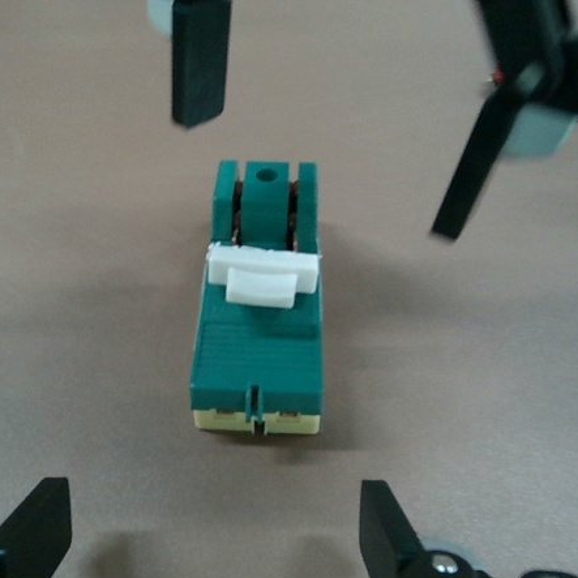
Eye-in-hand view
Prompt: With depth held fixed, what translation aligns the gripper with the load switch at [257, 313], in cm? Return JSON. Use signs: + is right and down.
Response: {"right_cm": 1, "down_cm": -6}

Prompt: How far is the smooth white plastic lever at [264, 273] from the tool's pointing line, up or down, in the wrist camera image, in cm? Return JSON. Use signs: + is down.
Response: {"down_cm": -8}

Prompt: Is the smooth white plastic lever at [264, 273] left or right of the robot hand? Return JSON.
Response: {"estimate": "right"}

